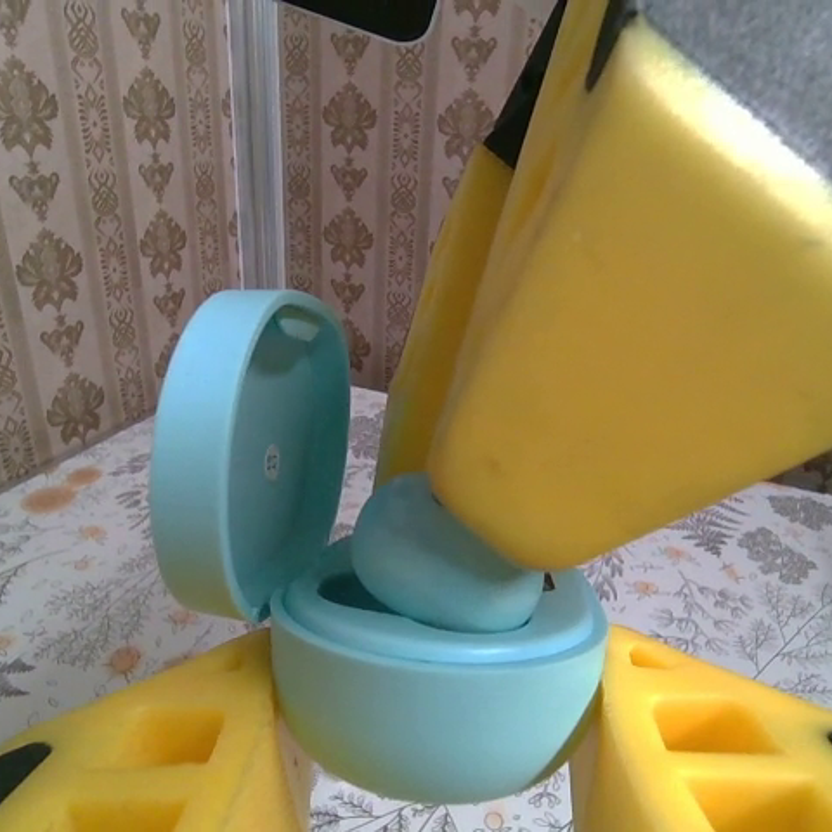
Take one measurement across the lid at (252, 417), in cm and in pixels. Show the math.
True size ~ 3.5 cm
Edge pixels: (235, 616), (263, 291)
Size in pixels = sqrt((263 - 235)**2 + (616 - 291)**2) = 326 px
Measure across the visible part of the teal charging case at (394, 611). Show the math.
True size ~ 5.4 cm
Edge pixels: (167, 373), (548, 772)
Size in pixels = sqrt((548 - 167)**2 + (772 - 373)**2) = 552 px
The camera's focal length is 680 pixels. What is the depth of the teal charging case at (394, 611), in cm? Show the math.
Distance = focal length * true size / size in pixels = 680 * 5.4 / 552 = 6.7 cm
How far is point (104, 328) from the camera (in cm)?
67.4
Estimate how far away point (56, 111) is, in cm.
57.6
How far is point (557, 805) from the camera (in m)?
0.338
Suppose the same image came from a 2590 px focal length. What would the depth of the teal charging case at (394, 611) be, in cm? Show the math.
Distance = focal length * true size / size in pixels = 2590 * 5.4 / 552 = 25.3 cm
